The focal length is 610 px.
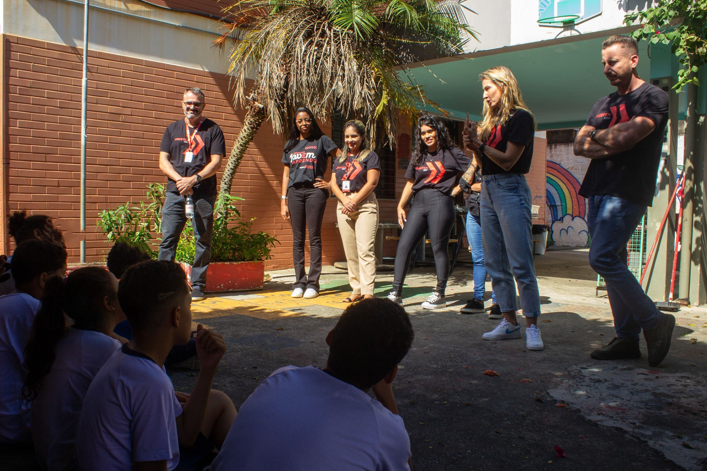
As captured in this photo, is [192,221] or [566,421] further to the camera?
[192,221]

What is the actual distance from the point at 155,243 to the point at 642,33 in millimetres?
6035

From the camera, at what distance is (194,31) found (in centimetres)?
831

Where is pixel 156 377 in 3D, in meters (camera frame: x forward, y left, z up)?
(1.67, 0.55, -0.39)

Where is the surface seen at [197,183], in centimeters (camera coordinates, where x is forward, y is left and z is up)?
(606, 156, 52)

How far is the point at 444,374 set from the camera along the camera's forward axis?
3.62 m

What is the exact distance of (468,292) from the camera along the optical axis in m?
7.15

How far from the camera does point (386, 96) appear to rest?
7.42 metres

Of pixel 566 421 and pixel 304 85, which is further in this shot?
pixel 304 85

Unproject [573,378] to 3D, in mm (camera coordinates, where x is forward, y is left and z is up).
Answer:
(3535, -1279, -831)

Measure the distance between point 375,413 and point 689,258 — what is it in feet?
19.3

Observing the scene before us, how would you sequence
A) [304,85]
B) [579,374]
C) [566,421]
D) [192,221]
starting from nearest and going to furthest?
1. [566,421]
2. [579,374]
3. [192,221]
4. [304,85]

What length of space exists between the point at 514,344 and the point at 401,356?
3045mm

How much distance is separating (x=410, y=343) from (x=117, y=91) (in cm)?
708

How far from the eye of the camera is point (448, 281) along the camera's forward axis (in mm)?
8242

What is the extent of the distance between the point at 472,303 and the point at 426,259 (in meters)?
5.13

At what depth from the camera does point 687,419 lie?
2862 millimetres

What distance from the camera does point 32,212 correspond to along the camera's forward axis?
272 inches

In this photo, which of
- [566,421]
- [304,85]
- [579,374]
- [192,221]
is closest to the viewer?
[566,421]

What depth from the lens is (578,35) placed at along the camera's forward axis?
6.84 metres

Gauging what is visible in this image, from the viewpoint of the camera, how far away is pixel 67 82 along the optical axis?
7160 millimetres

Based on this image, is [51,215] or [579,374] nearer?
[579,374]

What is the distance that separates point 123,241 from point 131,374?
2068mm
